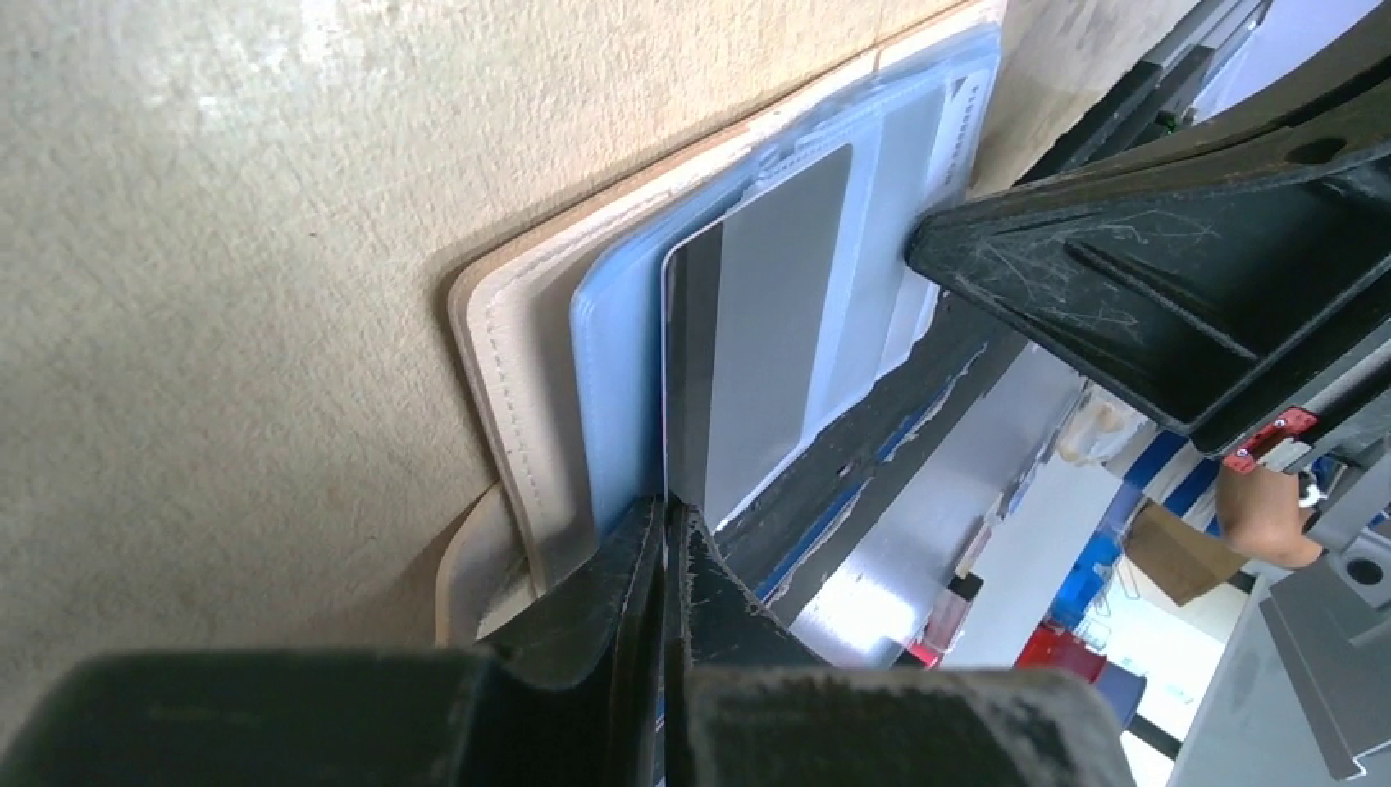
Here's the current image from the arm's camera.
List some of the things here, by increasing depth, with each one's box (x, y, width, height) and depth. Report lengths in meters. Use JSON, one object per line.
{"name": "beige leather wallet", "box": [448, 0, 558, 592], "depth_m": 0.094}
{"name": "blue card holder", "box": [569, 25, 430, 508], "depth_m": 0.154}
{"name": "brown cardboard box", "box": [1125, 503, 122, 102], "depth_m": 2.512}

